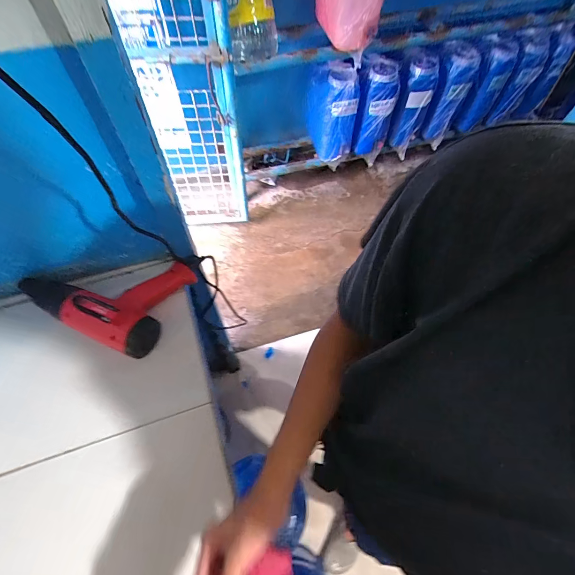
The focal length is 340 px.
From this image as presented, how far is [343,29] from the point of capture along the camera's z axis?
119.8cm

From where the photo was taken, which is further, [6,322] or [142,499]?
[6,322]

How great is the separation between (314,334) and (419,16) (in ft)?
4.353

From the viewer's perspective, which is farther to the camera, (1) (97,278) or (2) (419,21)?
(2) (419,21)

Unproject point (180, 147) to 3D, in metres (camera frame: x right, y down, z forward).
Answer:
(-0.430, -0.560, 1.353)

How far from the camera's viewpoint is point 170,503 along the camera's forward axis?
0.479 m

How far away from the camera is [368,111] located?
4.892ft

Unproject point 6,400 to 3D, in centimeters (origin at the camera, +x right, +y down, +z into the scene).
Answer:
(-45.5, 18.3, 54.6)

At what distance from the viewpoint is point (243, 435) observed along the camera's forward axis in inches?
48.95

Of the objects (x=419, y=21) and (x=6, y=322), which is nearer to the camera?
(x=6, y=322)

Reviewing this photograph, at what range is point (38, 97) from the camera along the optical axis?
0.384 meters

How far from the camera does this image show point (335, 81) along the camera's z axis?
139.5 cm

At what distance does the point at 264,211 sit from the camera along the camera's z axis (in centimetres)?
181.2

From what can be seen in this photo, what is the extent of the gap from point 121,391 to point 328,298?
45.31 inches

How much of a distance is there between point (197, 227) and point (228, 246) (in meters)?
0.188

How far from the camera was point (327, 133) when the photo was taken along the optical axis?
1593 mm

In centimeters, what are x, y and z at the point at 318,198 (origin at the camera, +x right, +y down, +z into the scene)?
(17.3, -49.2, 186.5)

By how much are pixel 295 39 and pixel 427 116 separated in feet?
2.361

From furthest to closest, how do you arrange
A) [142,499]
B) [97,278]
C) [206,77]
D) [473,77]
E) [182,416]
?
[473,77]
[206,77]
[97,278]
[182,416]
[142,499]

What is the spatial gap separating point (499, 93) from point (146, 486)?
203.3 cm

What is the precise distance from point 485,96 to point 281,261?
4.048ft

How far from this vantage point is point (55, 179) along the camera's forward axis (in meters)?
0.466

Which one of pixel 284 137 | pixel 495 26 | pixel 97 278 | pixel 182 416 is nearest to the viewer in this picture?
pixel 182 416
